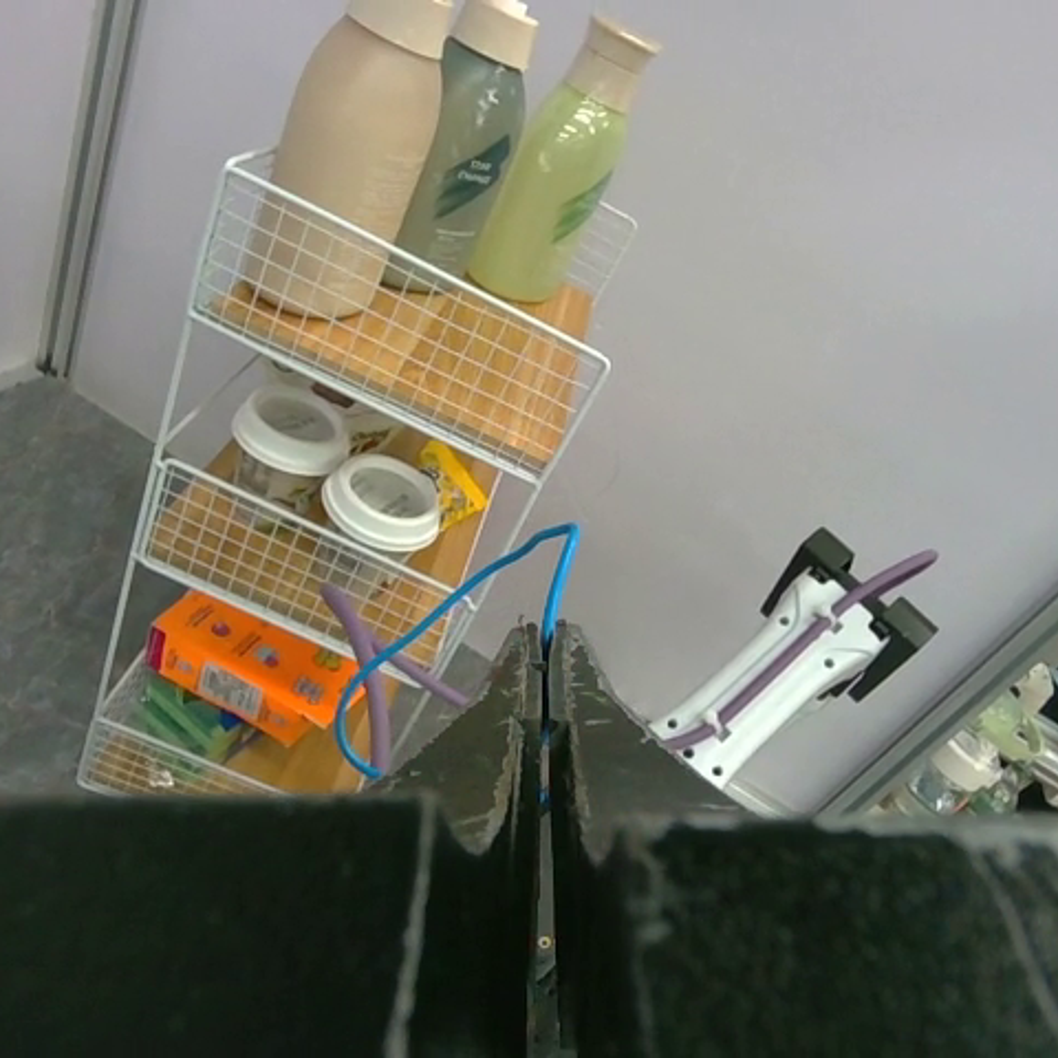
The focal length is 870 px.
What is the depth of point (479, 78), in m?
0.47
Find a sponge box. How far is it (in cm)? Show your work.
Pixel: (219, 651)
Edges: (156, 622), (334, 711)
Apparent span = √((334 - 156)² + (711 - 622)²) = 199 px
Physical span ≈ 14.5 cm
Distance from the camera = focal length × physical span / apparent span = 870 × 14.5 / 199 = 63.4 cm
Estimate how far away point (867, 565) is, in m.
0.81
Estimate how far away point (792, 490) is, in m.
0.80
